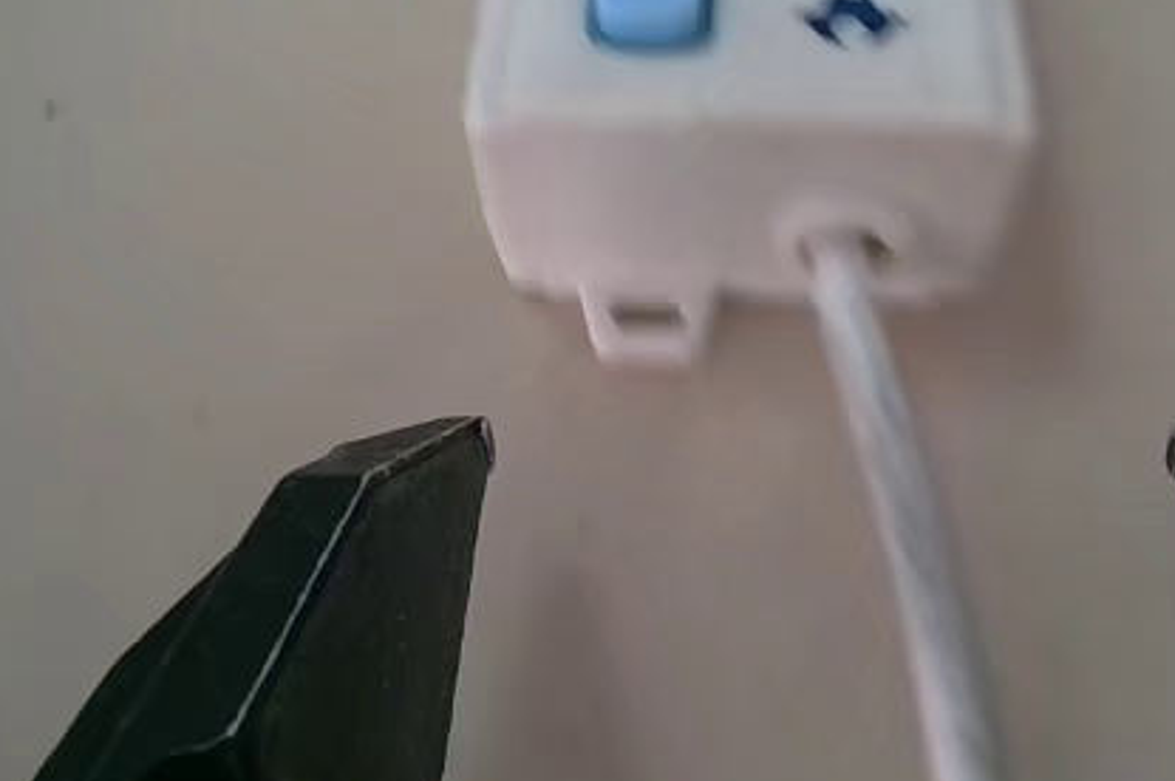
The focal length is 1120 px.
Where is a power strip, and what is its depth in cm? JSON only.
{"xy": [830, 80], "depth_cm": 11.8}
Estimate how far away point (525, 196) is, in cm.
12.4
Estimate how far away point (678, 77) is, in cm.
11.7
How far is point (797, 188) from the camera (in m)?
0.12
